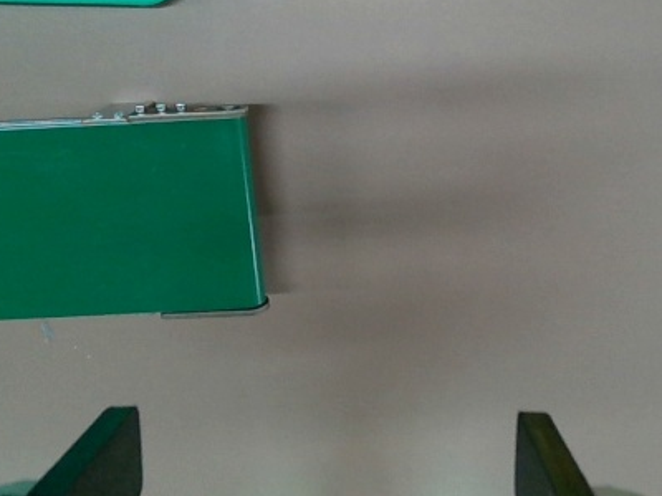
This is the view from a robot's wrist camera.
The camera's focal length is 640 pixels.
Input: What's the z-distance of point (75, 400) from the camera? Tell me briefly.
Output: The camera sees point (75, 400) at a depth of 634 mm.
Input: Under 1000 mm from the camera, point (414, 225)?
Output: yep
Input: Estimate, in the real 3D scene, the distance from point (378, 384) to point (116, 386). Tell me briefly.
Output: From point (378, 384) to point (116, 386) it is 244 mm.
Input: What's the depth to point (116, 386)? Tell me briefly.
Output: Seen from the camera, point (116, 386) lies at a depth of 624 mm.
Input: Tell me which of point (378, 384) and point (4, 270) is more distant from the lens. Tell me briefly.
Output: Given point (378, 384) and point (4, 270), the farther one from the lens is point (378, 384).
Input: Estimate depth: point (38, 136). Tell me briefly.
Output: The depth of point (38, 136) is 457 mm.
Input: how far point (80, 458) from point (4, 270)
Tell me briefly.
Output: The distance separating point (80, 458) and point (4, 270) is roughly 418 mm.
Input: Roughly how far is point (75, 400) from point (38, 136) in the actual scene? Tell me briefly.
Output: The straight-line distance between point (75, 400) and point (38, 136) is 286 mm.
